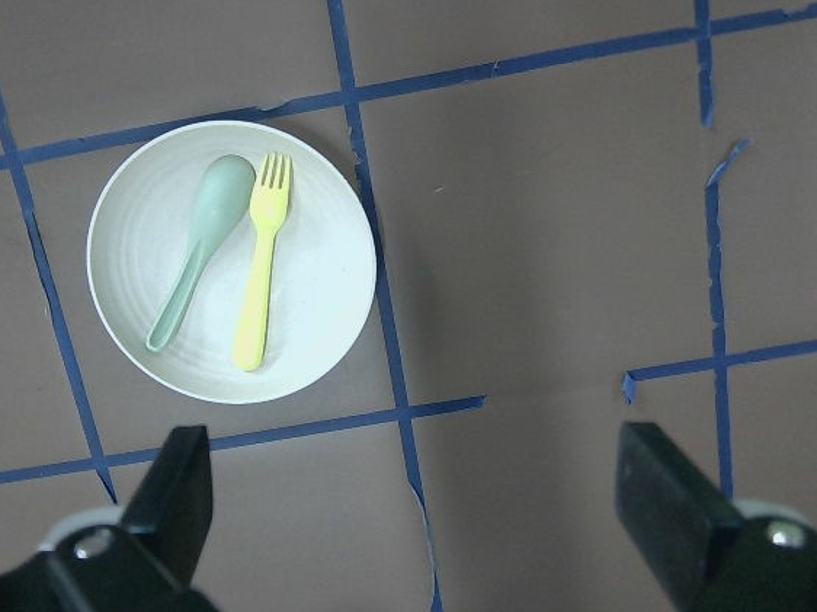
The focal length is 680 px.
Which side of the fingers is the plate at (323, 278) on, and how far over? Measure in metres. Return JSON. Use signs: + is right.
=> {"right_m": -0.048}
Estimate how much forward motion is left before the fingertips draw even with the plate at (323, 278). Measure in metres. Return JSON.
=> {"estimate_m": 0.331}
